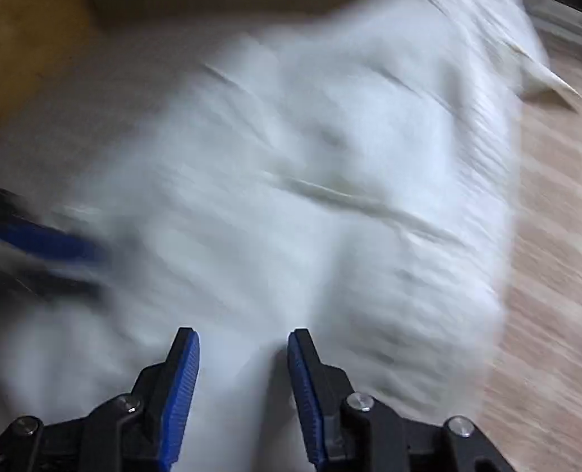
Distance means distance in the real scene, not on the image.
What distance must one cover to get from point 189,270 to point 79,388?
76mm

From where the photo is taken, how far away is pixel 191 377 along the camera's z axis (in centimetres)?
10.3

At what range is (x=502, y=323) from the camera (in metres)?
0.12

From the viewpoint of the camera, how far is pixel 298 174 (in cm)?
17.2

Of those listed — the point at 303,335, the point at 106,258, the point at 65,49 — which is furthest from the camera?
the point at 65,49

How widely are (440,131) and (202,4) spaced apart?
1.354 ft

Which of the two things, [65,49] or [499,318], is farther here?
[65,49]

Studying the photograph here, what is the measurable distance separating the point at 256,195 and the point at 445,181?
9.4 centimetres

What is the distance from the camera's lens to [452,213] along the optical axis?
0.486 feet

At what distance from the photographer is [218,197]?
0.549 ft

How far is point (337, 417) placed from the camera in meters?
0.07

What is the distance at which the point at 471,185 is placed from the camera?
0.16 metres

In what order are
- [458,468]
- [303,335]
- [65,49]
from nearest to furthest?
[458,468]
[303,335]
[65,49]

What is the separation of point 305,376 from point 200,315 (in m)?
0.07

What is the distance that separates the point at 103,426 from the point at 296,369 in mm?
58

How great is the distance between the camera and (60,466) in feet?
0.17

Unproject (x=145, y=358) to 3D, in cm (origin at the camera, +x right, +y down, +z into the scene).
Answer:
(-6.0, 5.2, 12.9)

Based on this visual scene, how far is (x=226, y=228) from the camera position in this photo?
0.513ft

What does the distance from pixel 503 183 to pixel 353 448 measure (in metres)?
0.15

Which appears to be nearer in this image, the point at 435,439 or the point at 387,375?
the point at 435,439

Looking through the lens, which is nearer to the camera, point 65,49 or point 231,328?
point 231,328

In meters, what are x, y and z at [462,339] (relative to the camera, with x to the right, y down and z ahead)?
(0.071, 0.041, 0.123)

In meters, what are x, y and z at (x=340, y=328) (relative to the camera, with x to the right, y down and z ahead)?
(0.020, 0.036, 0.131)
